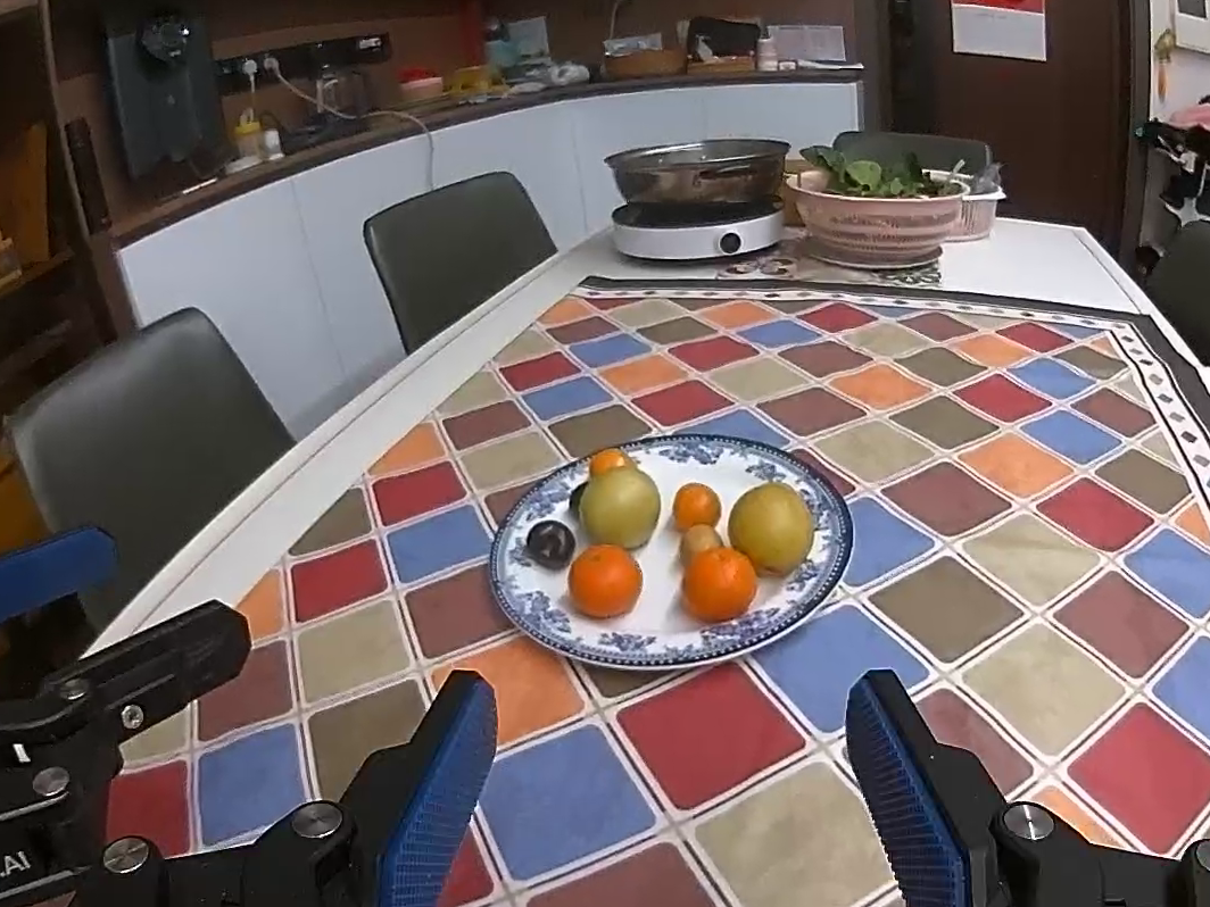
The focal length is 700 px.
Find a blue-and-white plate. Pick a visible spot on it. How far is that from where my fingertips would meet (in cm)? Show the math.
Where the fingertips would meet: pixel (677, 688), depth ≈ 12.9 cm
Blue-and-white plate: pixel (657, 637), depth ≈ 36.0 cm
Forward = object depth - fingertip depth = 36.0 - 12.9 = 23.1 cm
Right of the fingertips ≈ -0.8 cm
Down from the fingertips ≈ 3.7 cm
Distance = sqrt(forward^2 + right^2 + down^2) = sqrt(23.1^2 + (-0.8)^2 + 3.7^2) = 23.4 cm
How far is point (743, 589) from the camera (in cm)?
36.2
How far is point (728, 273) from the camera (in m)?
0.884
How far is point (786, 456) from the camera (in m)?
0.483
